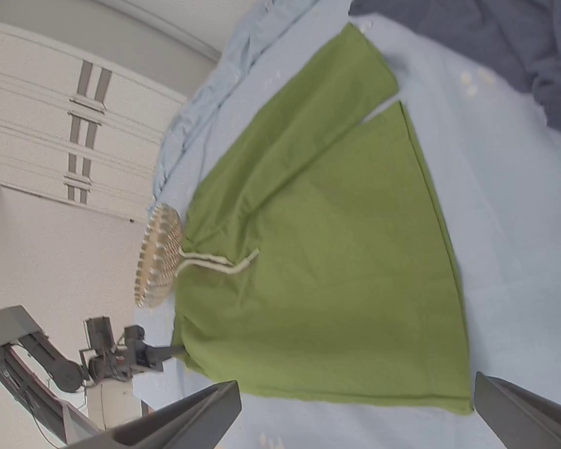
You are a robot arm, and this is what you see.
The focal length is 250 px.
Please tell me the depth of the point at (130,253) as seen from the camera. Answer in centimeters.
The point at (130,253) sits about 276.1 cm away.
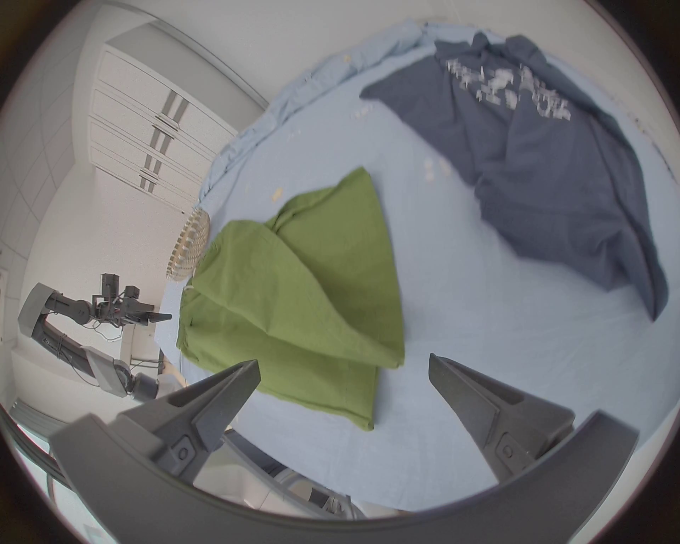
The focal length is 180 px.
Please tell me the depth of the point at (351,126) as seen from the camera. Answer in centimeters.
The point at (351,126) sits about 29.0 cm away.
